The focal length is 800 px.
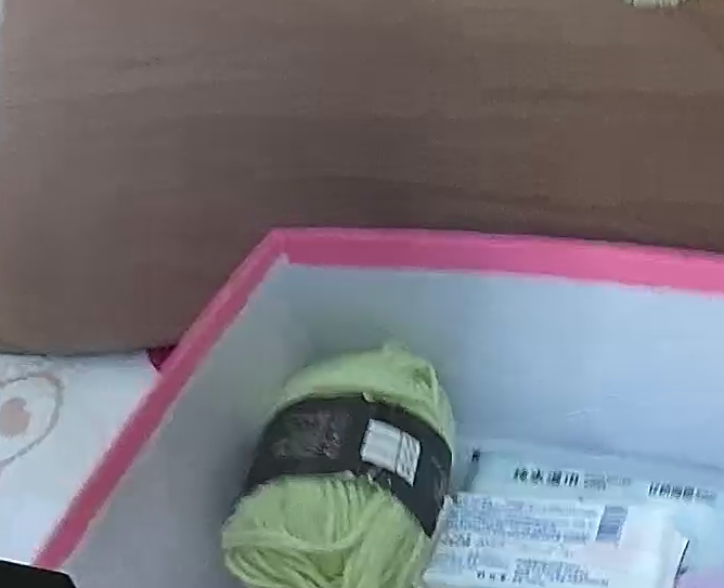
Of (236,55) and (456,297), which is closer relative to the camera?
(456,297)

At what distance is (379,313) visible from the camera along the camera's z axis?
31.5 cm

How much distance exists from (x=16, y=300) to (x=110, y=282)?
0.08 m

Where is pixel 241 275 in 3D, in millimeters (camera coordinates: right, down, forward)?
(-47, -8, 317)

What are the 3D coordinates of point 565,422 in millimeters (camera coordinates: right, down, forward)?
(80, 49, 309)

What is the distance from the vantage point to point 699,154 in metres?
0.26

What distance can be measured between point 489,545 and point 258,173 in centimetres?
18.7

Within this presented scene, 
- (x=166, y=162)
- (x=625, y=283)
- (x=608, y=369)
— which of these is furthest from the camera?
(x=166, y=162)

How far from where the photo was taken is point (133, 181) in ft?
1.27

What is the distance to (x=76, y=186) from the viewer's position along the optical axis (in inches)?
15.97

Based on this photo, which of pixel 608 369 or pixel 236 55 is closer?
pixel 608 369

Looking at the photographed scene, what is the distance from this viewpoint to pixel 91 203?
404mm

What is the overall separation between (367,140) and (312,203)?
3.9cm

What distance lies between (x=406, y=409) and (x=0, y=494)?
22.4 centimetres

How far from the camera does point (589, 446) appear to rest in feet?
1.02

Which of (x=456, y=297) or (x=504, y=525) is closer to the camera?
(x=504, y=525)

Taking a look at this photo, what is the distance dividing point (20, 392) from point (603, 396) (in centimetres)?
32.6

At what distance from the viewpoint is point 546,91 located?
0.28m

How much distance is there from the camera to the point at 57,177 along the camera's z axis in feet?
1.35

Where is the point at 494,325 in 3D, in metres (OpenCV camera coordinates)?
(0.048, 0.011, 0.294)

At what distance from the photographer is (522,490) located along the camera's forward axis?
28.3cm

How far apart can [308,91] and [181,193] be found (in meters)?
0.09

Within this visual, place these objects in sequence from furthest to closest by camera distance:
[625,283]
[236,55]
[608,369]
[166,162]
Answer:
1. [166,162]
2. [236,55]
3. [608,369]
4. [625,283]
